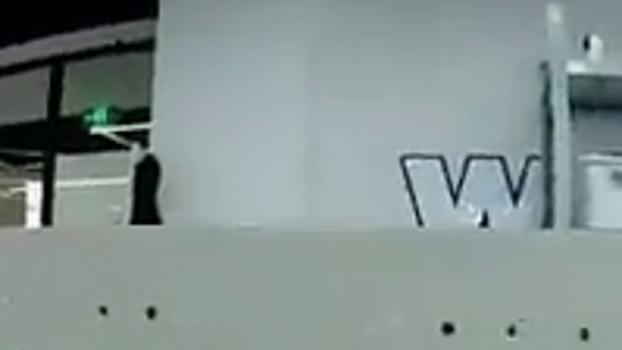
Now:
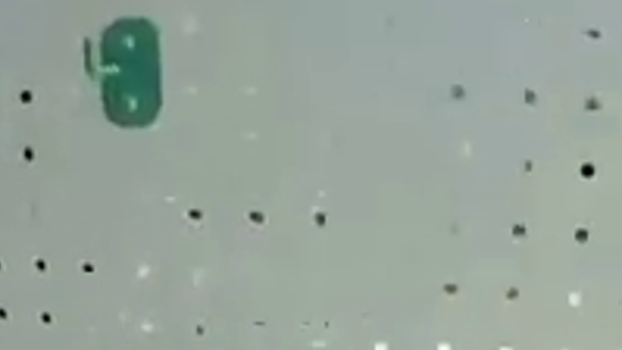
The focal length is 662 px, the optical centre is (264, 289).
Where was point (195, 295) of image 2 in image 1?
out of view
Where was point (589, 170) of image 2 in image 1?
out of view
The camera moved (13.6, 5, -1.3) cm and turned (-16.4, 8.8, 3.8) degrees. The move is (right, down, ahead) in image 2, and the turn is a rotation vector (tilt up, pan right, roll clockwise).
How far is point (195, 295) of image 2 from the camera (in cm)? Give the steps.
Same point in image 1: out of view, so can't triangulate
Depth ≈ 27.8 cm
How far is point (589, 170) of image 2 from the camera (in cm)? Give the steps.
Same point in image 1: out of view, so can't triangulate
Depth ≈ 22.7 cm
